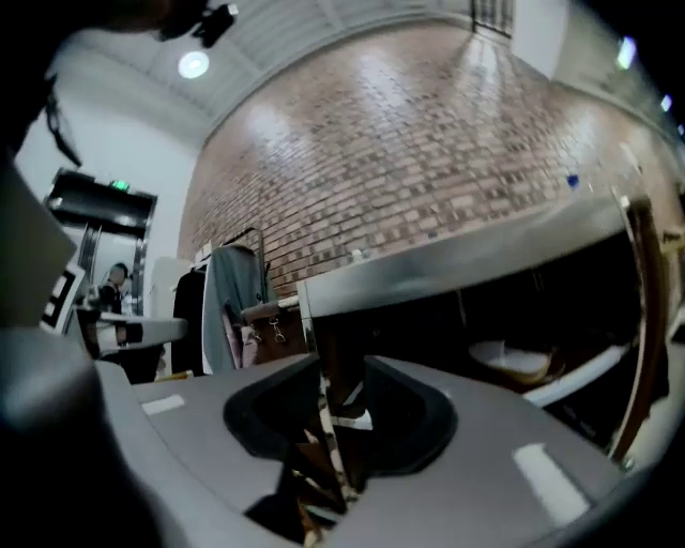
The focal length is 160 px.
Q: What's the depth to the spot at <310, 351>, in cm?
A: The spot at <310, 351> sits about 29.5 centimeters away.
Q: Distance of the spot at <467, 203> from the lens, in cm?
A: 60.2 centimeters.
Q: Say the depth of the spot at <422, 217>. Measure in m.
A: The camera is 0.677 meters from the spot at <422, 217>.
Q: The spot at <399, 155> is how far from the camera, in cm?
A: Approximately 74.3 centimeters.
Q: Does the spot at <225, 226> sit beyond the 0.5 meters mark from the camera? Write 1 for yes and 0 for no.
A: 1
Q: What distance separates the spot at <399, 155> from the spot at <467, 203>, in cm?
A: My estimate is 43.8 centimeters.
